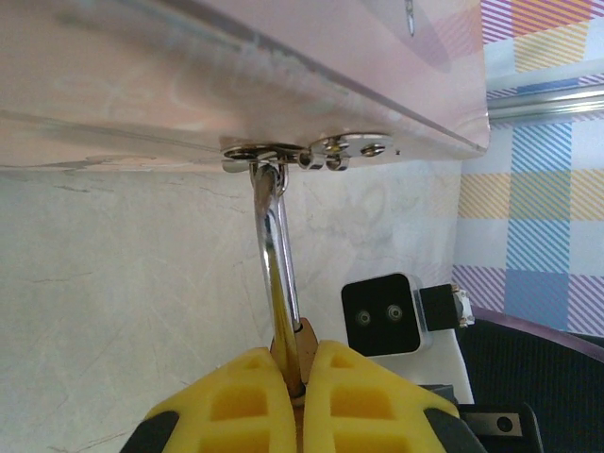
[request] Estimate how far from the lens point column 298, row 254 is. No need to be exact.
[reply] Seen from the camera, point column 298, row 254 lies at a depth of 21 cm.
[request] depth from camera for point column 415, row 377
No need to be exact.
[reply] The picture puts point column 415, row 377 at a depth of 19 cm.
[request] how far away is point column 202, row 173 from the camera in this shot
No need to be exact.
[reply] The distance from the camera to point column 202, row 173 comes out to 15 cm.
